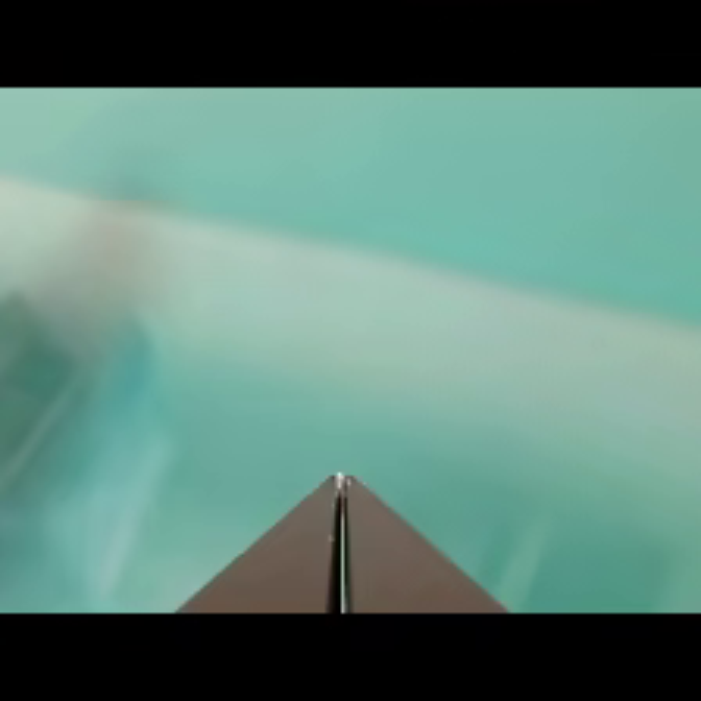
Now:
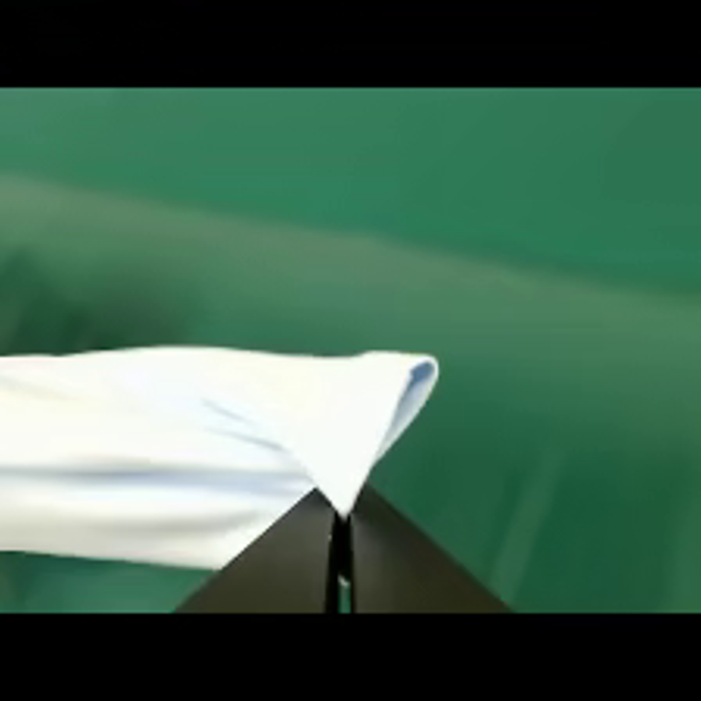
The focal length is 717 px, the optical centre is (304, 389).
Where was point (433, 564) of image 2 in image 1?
on the gripper
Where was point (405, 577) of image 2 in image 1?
on the gripper
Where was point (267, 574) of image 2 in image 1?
on the gripper
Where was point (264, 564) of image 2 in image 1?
on the gripper
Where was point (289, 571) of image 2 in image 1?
on the gripper
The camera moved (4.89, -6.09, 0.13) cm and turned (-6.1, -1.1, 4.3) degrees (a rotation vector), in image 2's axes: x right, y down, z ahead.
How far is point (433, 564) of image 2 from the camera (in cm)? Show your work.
Match in image 1: it moves with the camera, so can't triangulate
Depth ≈ 12.3 cm
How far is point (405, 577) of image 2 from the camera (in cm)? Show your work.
Match in image 1: it moves with the camera, so can't triangulate
Depth ≈ 11.6 cm
